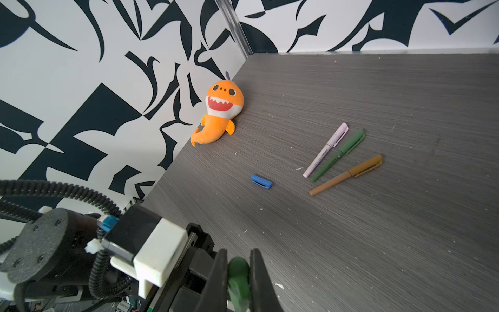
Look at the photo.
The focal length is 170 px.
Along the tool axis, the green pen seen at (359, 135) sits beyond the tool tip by 26.4 cm.
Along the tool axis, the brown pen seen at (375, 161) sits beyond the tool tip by 21.2 cm.
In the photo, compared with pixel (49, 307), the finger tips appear higher.
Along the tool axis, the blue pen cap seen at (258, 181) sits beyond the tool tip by 28.6 cm.
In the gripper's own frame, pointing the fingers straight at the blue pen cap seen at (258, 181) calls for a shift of 5.3 cm right and 14.7 cm down.
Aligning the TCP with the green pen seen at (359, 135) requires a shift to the right.
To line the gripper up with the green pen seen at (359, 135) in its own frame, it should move 24.5 cm right and 3.2 cm down.
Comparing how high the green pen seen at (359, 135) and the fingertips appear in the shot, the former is higher.
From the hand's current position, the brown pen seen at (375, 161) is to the right.
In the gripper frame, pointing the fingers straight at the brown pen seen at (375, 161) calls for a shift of 24.9 cm right and 5.9 cm down.
